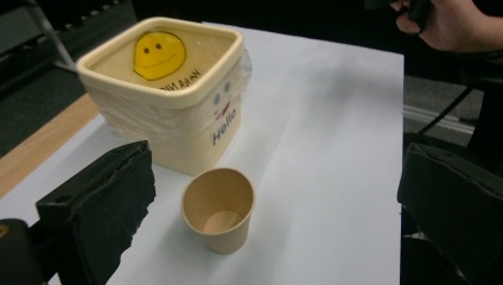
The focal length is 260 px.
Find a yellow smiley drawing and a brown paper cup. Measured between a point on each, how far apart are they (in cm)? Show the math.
Yellow smiley drawing: pixel (159, 49), depth ≈ 39.1 cm
Brown paper cup: pixel (218, 195), depth ≈ 30.4 cm
Offset across the image ≈ 22.8 cm
Depth offset = 39.1 − 30.4 = 8.7 cm
Straight-line distance = √(offset across the image² + depth offset²) = √(22.8² + 8.7²) = 24.4 cm
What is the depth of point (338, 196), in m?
0.341
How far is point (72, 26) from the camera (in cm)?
213.6
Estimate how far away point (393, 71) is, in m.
0.526
